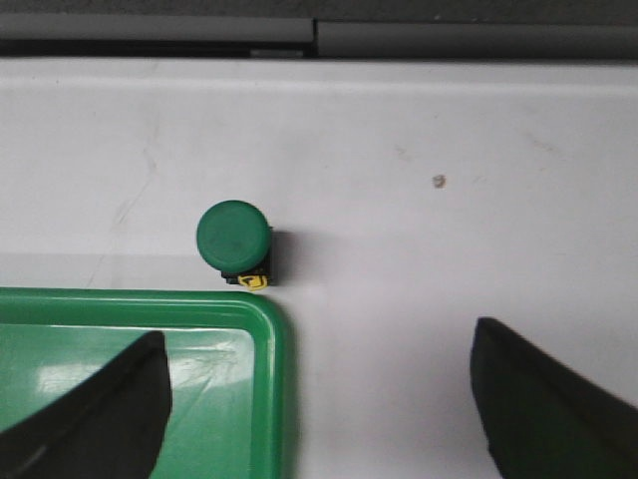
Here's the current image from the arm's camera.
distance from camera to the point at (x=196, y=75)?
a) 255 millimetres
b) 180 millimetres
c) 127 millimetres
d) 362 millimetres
d) 362 millimetres
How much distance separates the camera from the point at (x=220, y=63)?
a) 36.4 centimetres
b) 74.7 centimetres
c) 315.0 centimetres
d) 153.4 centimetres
a) 36.4 centimetres
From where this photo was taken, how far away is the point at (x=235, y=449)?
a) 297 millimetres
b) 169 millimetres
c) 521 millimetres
a) 297 millimetres
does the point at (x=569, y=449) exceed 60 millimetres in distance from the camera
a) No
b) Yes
b) Yes
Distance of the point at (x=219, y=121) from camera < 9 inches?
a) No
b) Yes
a) No
